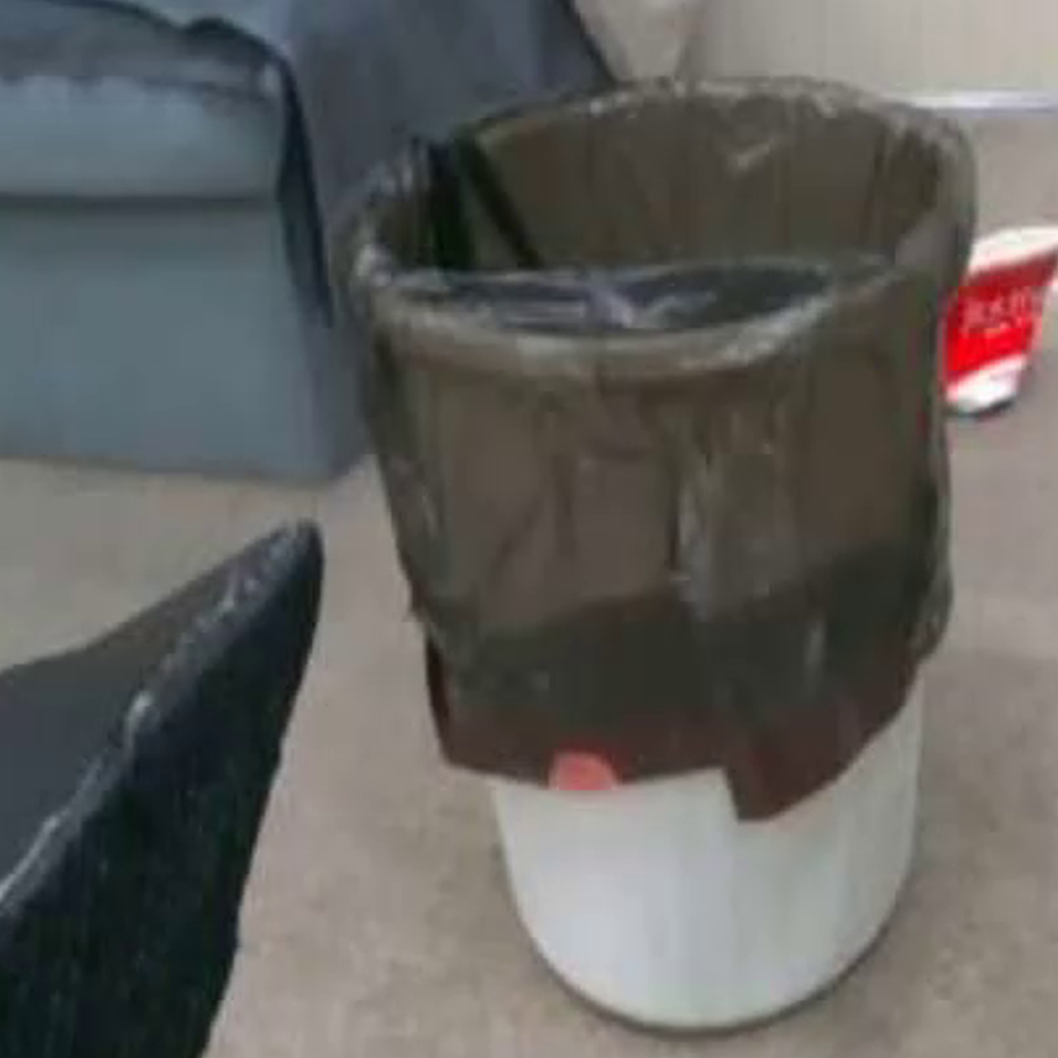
Question: Compared to 85 millimeters, is the trash can wider?
Answer: yes

Question: For this photo, is the crushed red-and-white cup or the trash can closer to the camera? Answer in a sentence.
Answer: Comparing how far the crushed red-and-white cup and the trash can are from the camera, the nearer is the trash can.

Question: how far is it the crushed red-and-white cup near 998,305 to the trash can near 649,305
(Unit: mm) No need to be exact. Answer in a sentence.
Answer: A string stretched from the crushed red-and-white cup near 998,305 to the trash can near 649,305 would measure 568 millimeters.

